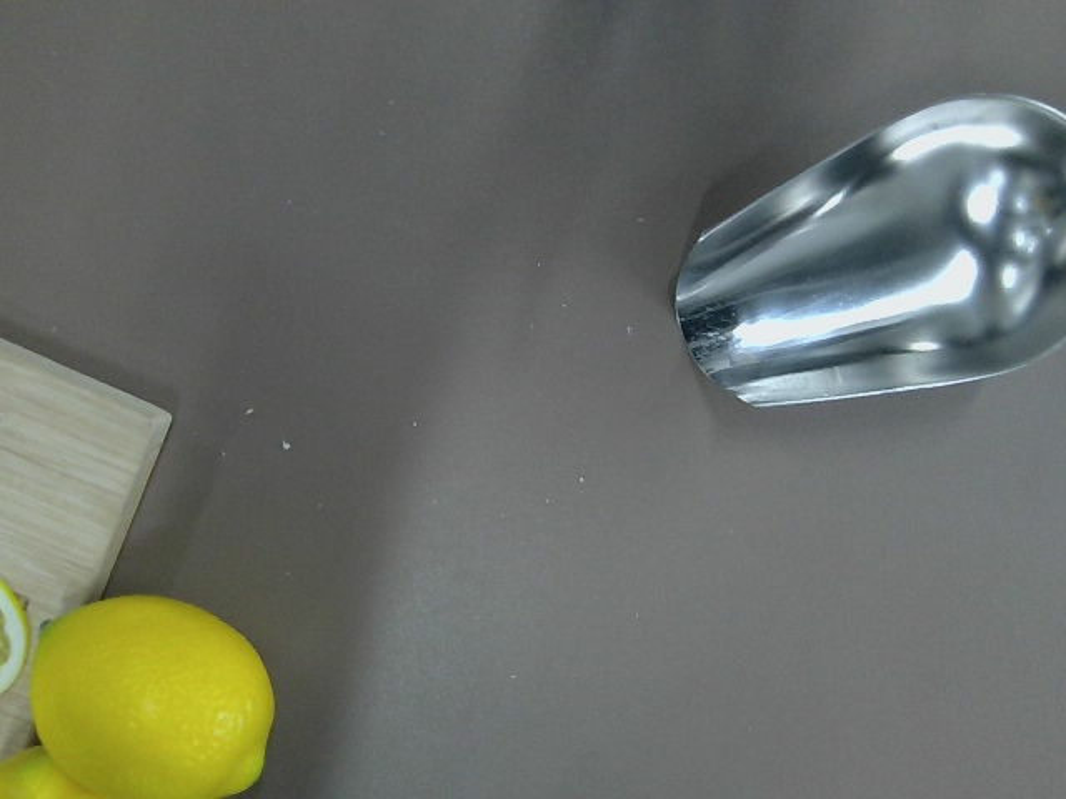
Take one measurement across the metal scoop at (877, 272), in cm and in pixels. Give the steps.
Real span ~ 9.2 cm
Edge pixels: (859, 140), (894, 394)
Apparent span = sqrt((894 - 859)**2 + (394 - 140)**2) = 256 px
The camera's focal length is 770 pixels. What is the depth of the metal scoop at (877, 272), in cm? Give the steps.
Depth = focal length * real span / apparent span = 770 * 9.2 / 256 = 27.7 cm
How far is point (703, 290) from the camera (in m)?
0.29
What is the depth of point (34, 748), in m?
0.28
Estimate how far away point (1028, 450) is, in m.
0.31
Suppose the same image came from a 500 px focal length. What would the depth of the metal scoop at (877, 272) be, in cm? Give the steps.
Depth = focal length * real span / apparent span = 500 * 9.2 / 256 = 18.0 cm
